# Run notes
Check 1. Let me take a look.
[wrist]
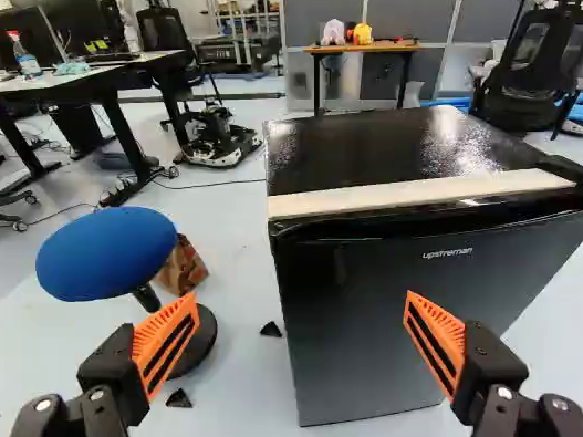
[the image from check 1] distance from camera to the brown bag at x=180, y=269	1.12 metres.
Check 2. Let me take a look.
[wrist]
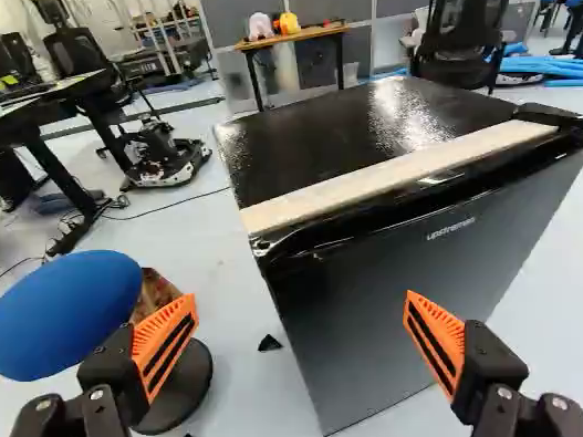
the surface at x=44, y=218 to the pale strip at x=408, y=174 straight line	2.69 metres.
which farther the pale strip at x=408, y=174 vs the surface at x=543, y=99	The surface at x=543, y=99.
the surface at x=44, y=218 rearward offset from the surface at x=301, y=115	1.55 metres.
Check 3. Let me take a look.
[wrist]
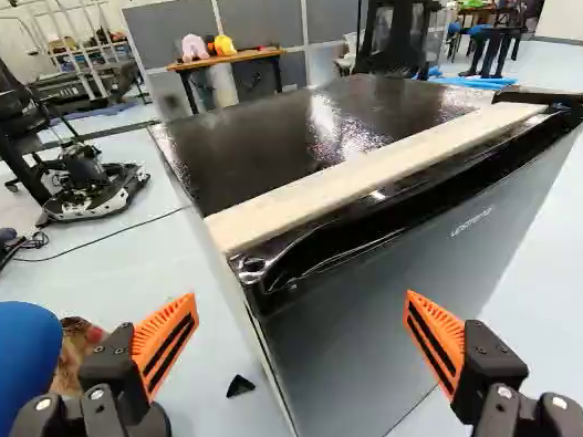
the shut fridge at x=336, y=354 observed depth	0.25 metres.
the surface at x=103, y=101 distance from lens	4.47 metres.
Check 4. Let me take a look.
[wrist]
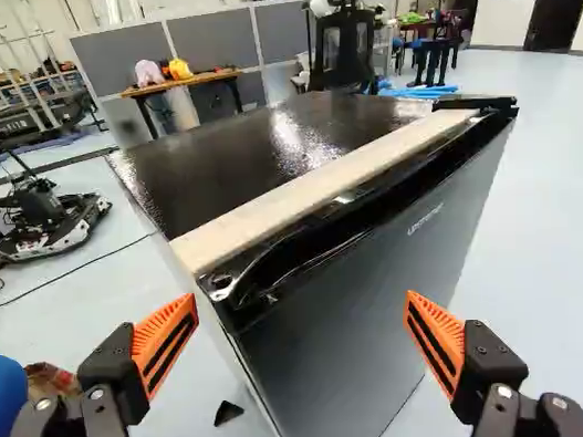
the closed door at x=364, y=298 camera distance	0.26 metres.
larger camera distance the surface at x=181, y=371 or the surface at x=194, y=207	The surface at x=181, y=371.
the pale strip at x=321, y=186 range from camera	0.24 metres.
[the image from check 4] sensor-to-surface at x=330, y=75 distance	1.81 metres.
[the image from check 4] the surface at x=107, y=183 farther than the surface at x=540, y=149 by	0.63 metres.
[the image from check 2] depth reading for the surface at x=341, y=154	0.37 metres.
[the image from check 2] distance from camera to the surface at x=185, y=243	1.51 metres.
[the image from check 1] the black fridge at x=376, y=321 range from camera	0.43 metres.
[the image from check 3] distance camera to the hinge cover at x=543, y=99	0.33 metres.
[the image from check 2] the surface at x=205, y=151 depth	2.35 metres.
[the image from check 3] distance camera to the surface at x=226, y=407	0.75 metres.
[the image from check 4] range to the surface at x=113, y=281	1.36 metres.
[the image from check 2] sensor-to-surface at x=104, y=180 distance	2.39 metres.
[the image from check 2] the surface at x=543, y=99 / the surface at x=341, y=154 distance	2.98 metres.
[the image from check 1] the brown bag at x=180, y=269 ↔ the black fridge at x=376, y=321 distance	0.93 metres.
